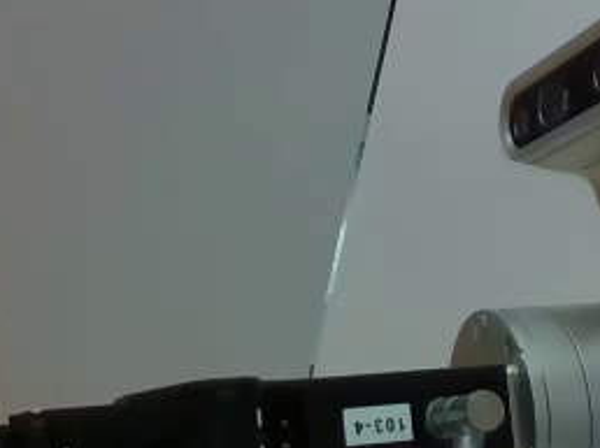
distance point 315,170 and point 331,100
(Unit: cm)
4.2 cm
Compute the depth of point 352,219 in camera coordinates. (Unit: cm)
86.1 cm
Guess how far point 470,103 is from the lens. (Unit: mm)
847 mm
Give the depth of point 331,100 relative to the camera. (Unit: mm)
831 mm
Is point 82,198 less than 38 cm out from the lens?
no
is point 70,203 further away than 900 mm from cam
no
